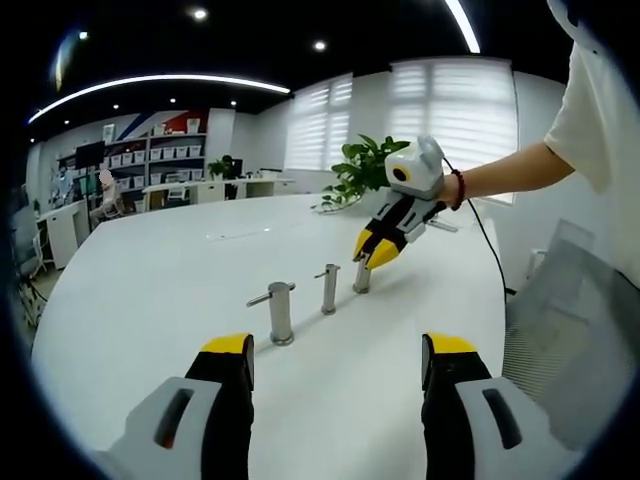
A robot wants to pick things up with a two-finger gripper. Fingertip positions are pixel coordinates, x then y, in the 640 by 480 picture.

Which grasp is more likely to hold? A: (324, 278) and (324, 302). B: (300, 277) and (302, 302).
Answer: A

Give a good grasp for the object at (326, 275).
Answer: [[311, 288], [346, 289]]

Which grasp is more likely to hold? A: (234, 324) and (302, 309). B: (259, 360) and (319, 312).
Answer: A

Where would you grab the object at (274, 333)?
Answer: [[259, 309], [295, 323]]

